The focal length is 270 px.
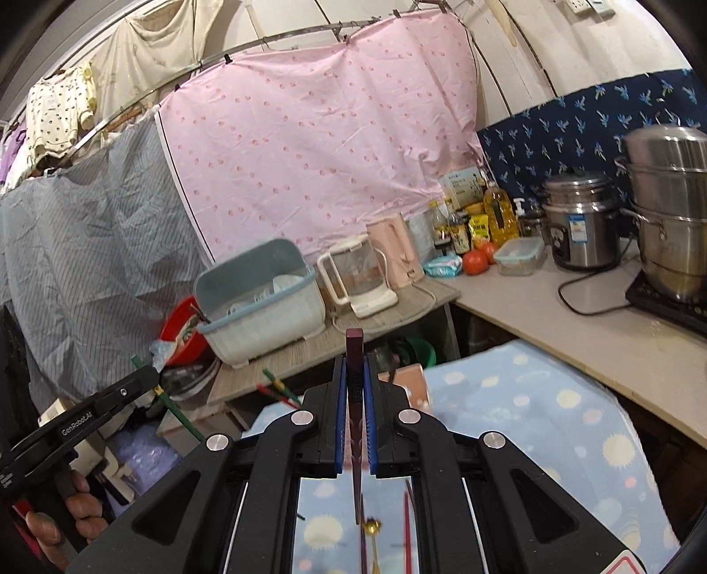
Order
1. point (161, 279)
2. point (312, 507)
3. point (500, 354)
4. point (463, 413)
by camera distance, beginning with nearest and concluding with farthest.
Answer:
point (312, 507) < point (463, 413) < point (500, 354) < point (161, 279)

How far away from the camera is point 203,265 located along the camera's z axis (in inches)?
36.46

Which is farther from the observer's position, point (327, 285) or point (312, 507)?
point (327, 285)

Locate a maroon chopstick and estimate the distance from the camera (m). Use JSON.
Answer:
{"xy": [354, 348], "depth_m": 0.112}

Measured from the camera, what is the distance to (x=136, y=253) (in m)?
0.816

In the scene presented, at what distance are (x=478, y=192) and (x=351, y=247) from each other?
745mm

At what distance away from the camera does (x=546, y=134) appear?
0.679 meters

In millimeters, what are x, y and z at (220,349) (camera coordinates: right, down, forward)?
(-412, 160, 753)

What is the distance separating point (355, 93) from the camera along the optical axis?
899mm

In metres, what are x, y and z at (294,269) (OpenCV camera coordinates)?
(-0.206, -0.095, 0.914)

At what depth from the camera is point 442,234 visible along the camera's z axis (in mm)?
1092

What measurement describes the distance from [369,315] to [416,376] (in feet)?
1.468

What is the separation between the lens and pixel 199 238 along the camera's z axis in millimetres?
889

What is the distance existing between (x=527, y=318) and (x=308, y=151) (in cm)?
89.6

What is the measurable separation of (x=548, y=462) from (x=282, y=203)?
1038mm

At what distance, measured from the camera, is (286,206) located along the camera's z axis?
0.943 metres

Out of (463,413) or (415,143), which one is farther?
(415,143)

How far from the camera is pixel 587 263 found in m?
0.545

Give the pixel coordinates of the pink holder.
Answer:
[408,382]
